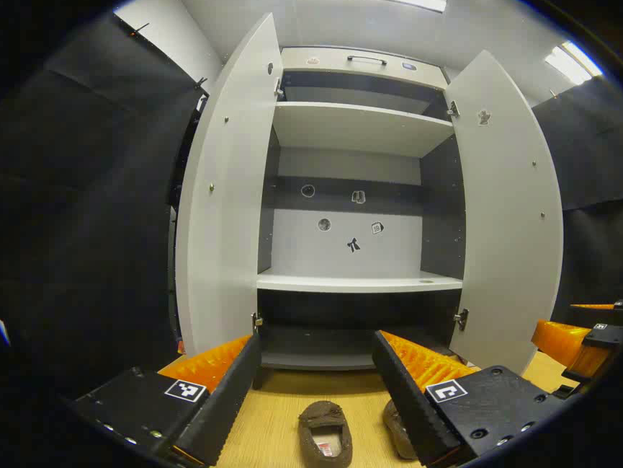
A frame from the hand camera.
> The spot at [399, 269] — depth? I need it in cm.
68.6 cm.
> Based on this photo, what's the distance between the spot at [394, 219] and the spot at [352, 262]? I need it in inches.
8.0 in.
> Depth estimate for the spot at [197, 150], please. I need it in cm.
20.7 cm.
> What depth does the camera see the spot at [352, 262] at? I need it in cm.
69.0 cm.
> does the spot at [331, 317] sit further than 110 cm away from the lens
No.
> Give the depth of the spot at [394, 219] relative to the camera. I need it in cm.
69.4 cm.
